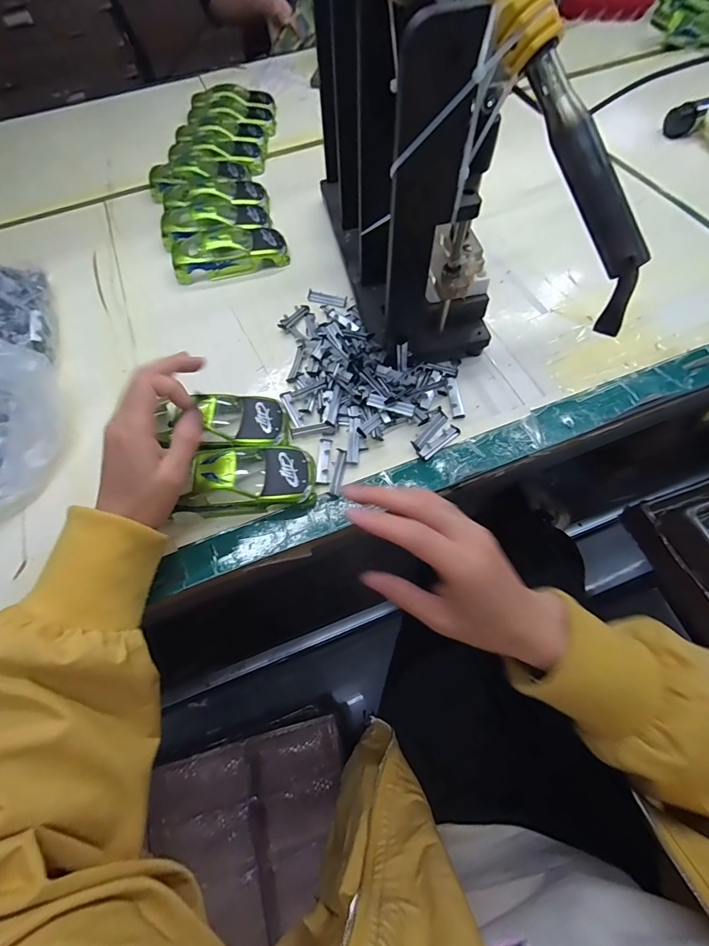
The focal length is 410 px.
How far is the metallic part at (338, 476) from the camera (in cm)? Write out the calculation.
Edge pixels: (342, 450), (332, 498)
Real size ≈ 4.0 cm
Apparent size = √((342 − 332)² + (498 − 450)²) = 49 px
Depth = focal length × real size ÷ apparent size = 410 × 4.0 ÷ 49 = 33.5 cm
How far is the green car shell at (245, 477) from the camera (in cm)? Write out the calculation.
Edge pixels: (181, 496), (314, 492)
Real size ≈ 10.5 cm
Apparent size = √((314 − 181)² + (496 − 492)²) = 133 px
Depth = focal length × real size ÷ apparent size = 410 × 10.5 ÷ 133 = 32.4 cm
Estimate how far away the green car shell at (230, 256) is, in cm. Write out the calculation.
Edge pixels: (172, 263), (285, 241)
Real size ≈ 13.0 cm
Apparent size = √((285 − 172)² + (263 − 241)²) = 115 px
Depth = focal length × real size ÷ apparent size = 410 × 13.0 ÷ 115 = 46.3 cm
